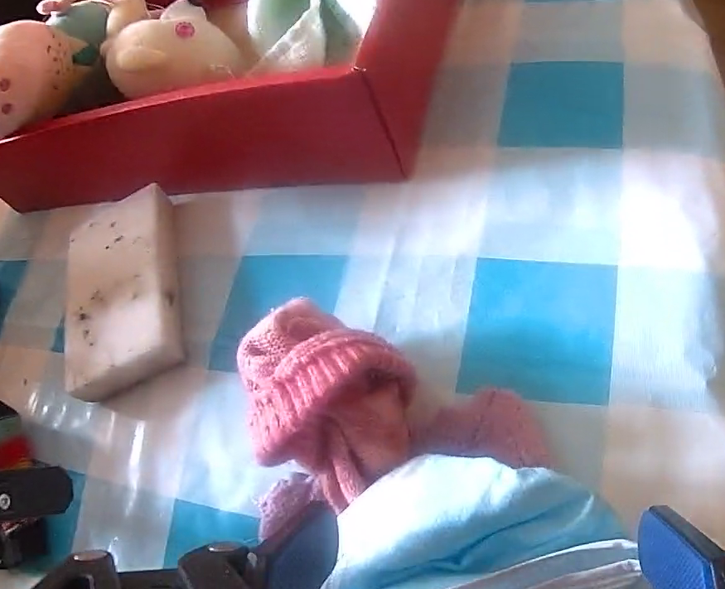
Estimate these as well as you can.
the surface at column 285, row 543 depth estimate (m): 0.100
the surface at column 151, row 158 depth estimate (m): 0.293
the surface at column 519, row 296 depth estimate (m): 0.228
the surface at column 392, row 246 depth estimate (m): 0.258
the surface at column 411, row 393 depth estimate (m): 0.205
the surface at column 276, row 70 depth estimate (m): 0.284
